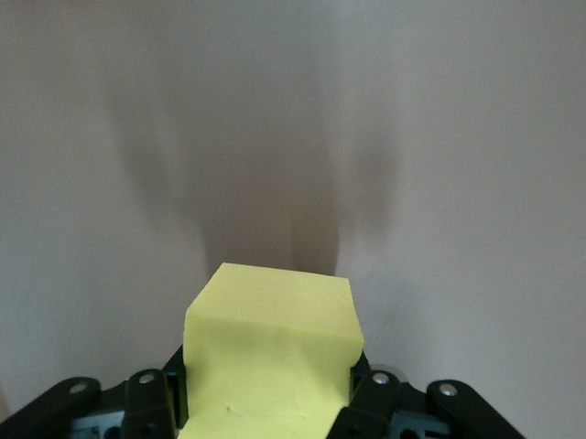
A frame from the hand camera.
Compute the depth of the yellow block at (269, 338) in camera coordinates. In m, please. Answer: 0.118 m
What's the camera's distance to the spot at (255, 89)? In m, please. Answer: 0.177 m
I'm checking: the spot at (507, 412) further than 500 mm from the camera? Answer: no
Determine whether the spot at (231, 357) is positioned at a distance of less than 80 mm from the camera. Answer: no
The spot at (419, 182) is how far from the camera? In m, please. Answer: 0.181 m
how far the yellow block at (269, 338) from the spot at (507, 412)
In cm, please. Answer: 18.1 cm
